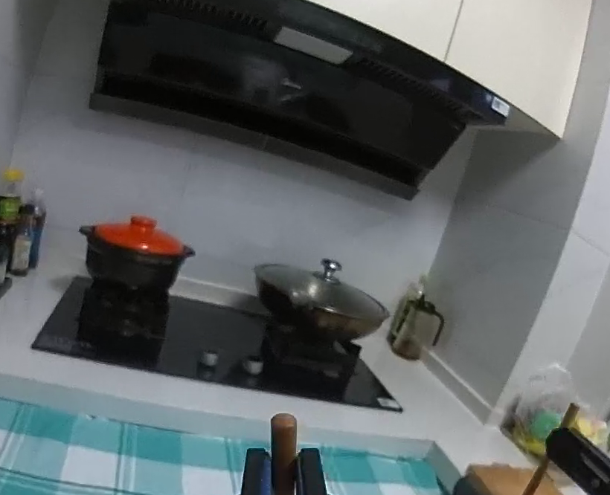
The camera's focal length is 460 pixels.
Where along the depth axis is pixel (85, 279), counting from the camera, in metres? 1.055 m
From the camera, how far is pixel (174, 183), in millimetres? 1149 mm
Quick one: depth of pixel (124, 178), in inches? 43.7 in
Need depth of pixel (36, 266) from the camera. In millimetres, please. 1036 mm
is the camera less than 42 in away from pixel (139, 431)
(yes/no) yes
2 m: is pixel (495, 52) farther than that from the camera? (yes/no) no
